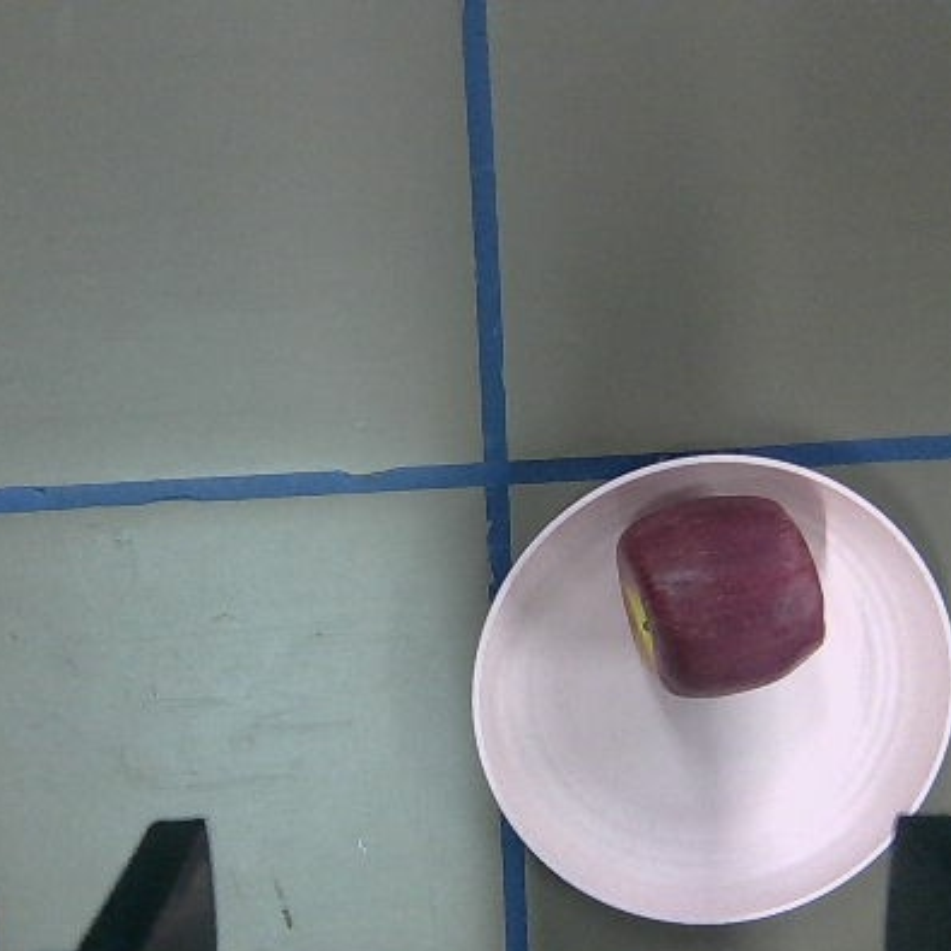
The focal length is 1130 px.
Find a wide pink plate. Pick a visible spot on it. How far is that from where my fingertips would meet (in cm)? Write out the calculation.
Where the fingertips would meet: pixel (548, 846), depth ≈ 15.9 cm
Wide pink plate: pixel (733, 807), depth ≈ 48.6 cm
Ahead = object depth − fingertip depth = 48.6 − 15.9 = 32.7 cm
Right of the fingertips ≈ 10.3 cm
Down from the fingertips ≈ 6.3 cm
Distance = √(ahead² + right² + down²) = √(32.7² + 10.3² + 6.3²) = 34.9 cm
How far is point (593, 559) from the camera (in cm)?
46.0
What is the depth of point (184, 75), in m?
0.43
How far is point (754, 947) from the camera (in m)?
0.50
